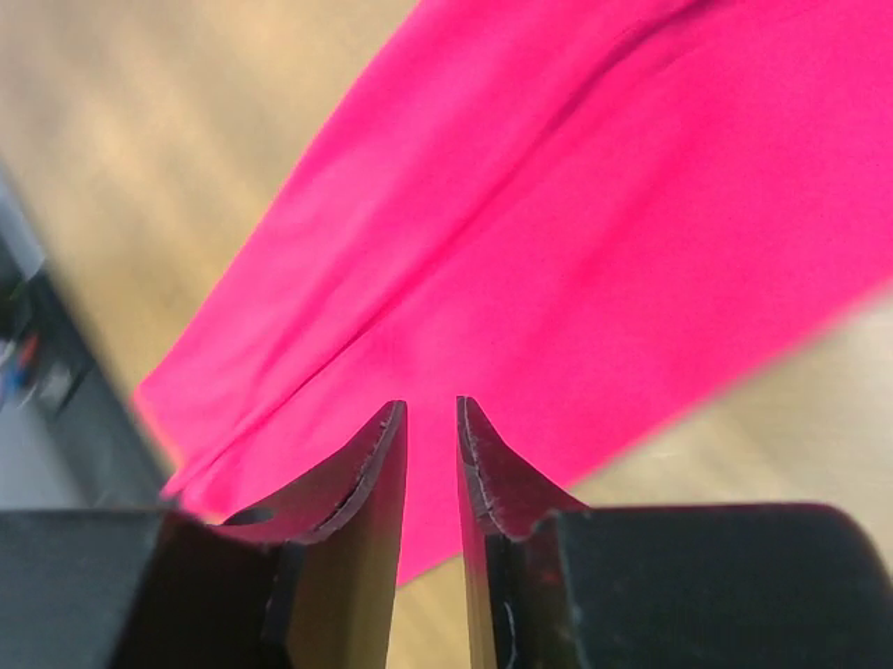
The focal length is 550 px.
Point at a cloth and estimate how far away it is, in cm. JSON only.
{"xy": [628, 209], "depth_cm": 21.0}
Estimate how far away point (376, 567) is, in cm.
8.4
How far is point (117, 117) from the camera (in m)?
0.376
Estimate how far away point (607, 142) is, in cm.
21.1
